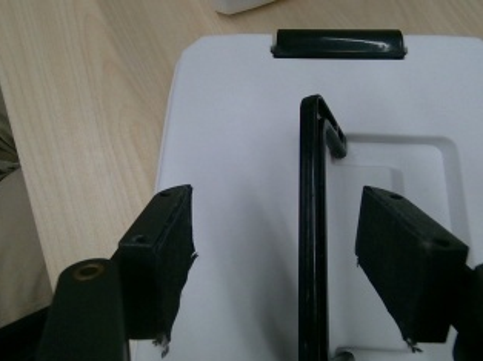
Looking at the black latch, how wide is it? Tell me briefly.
Best guess: 17 mm.

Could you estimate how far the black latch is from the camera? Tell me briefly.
Somewhere near 186 mm.

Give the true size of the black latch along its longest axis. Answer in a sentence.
I make the black latch about 71 mm.

